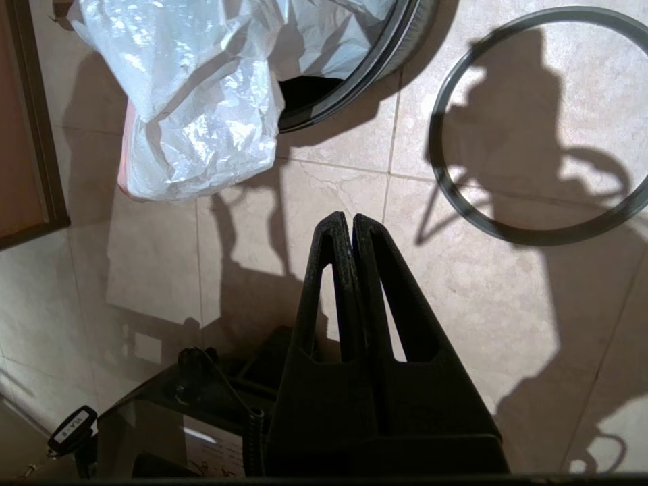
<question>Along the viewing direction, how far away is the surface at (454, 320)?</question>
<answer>60.7 centimeters.</answer>
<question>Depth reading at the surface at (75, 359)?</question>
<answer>96.5 centimeters.</answer>
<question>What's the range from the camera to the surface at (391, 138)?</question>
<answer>55.1 centimeters.</answer>
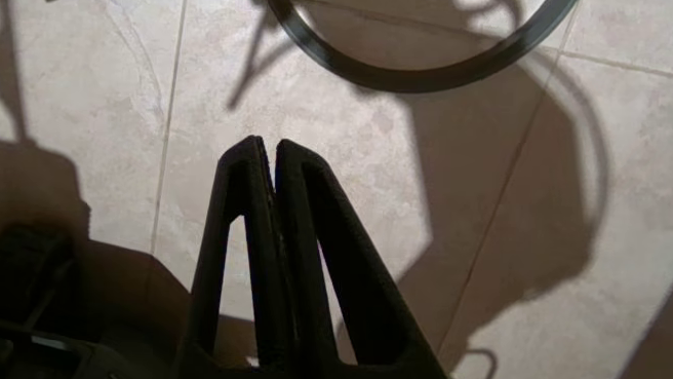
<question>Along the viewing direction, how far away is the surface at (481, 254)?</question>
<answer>64.2 centimeters.</answer>
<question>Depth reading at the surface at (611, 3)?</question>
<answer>53.9 centimeters.</answer>
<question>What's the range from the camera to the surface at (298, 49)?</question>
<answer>55.4 centimeters.</answer>
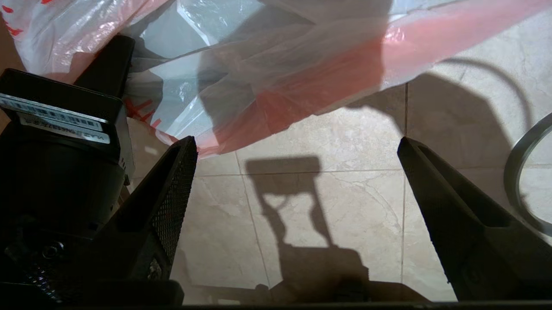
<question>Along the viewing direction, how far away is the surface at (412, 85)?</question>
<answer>41.3 centimeters.</answer>
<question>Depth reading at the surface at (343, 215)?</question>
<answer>54.7 centimeters.</answer>
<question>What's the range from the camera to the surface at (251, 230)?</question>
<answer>62.7 centimeters.</answer>
